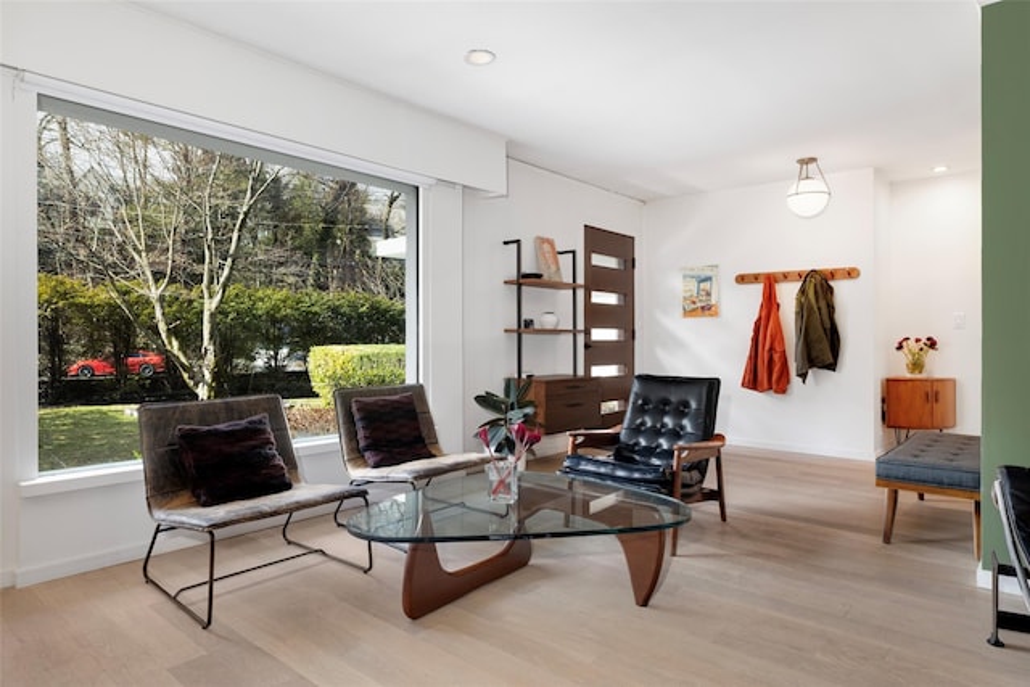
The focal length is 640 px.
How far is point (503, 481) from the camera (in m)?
2.81
